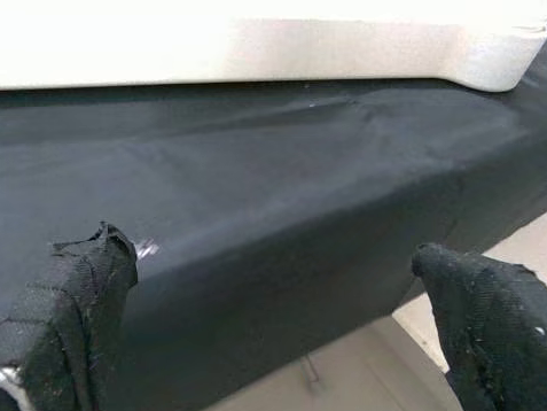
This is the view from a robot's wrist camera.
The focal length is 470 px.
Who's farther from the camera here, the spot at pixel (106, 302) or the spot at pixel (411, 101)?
The spot at pixel (411, 101).
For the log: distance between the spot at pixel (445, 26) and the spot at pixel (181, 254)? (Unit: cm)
About 22.2 centimeters.
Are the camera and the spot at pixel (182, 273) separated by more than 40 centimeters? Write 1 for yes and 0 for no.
0
